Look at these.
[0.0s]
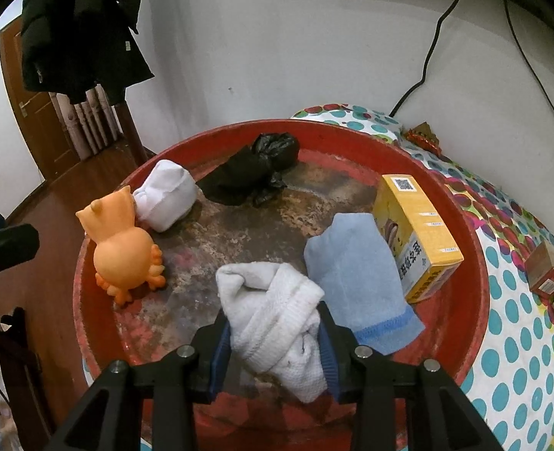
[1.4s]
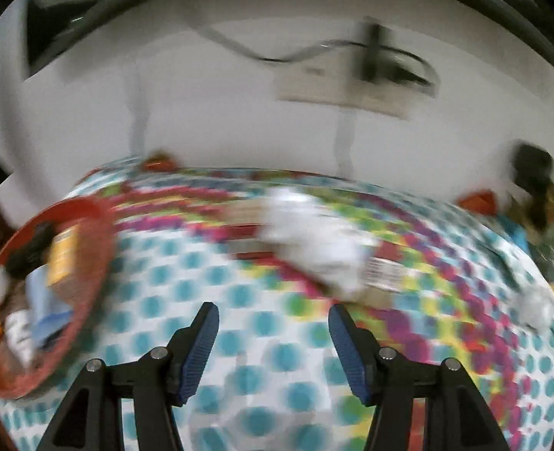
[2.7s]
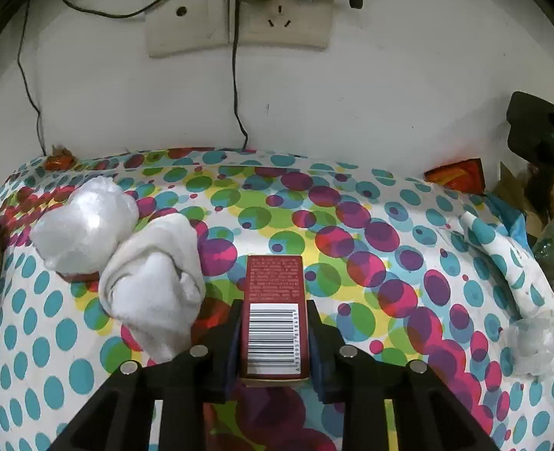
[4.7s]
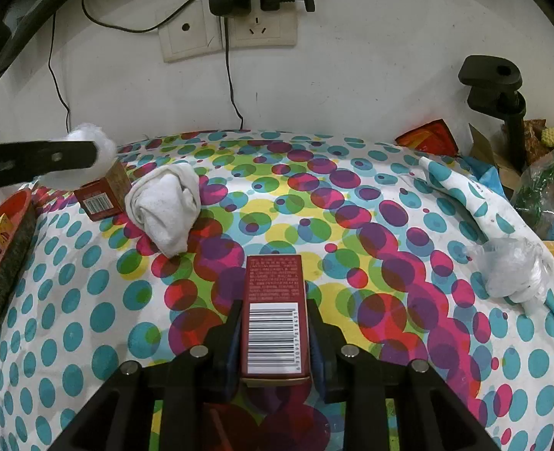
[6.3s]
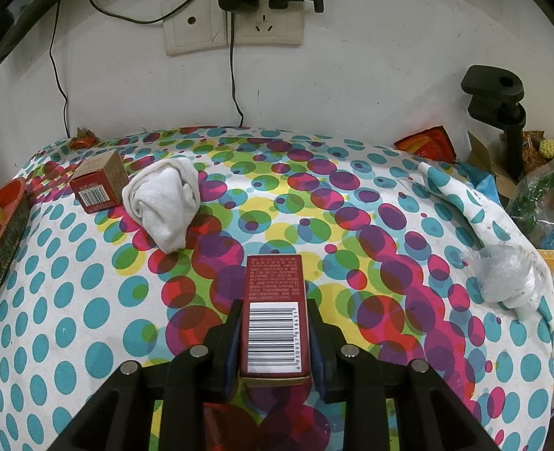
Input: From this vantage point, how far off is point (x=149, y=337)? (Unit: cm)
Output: 11.1 cm.
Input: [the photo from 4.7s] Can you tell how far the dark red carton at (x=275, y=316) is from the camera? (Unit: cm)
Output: 9.5 cm.
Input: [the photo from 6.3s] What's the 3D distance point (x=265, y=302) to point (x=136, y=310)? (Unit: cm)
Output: 8.9 cm.
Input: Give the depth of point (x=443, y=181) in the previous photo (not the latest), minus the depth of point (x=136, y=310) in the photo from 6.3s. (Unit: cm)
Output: 5.3 cm.
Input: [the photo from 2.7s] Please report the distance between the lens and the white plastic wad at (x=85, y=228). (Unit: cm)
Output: 8.6 cm.
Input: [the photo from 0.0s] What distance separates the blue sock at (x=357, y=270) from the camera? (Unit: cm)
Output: 12.6 cm.
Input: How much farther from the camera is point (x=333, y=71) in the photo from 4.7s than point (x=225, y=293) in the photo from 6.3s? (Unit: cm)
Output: 9.2 cm.
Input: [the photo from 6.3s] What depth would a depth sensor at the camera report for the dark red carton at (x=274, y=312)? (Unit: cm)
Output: 9.6 cm.
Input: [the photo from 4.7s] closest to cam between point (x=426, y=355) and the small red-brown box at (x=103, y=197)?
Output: Point (x=426, y=355).
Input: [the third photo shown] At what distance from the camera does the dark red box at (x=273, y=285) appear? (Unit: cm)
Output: 10.5 cm.
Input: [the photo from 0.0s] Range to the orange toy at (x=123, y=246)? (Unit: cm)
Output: 13.5 cm.
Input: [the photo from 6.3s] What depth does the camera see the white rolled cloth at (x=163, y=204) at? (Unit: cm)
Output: 13.2 cm.
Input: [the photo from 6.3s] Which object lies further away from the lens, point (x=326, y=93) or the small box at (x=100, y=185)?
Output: Point (x=326, y=93).
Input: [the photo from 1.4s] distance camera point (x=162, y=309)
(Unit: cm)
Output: 18.8 cm.
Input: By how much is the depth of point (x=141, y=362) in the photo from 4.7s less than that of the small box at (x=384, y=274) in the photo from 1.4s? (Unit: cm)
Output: 7.8 cm.
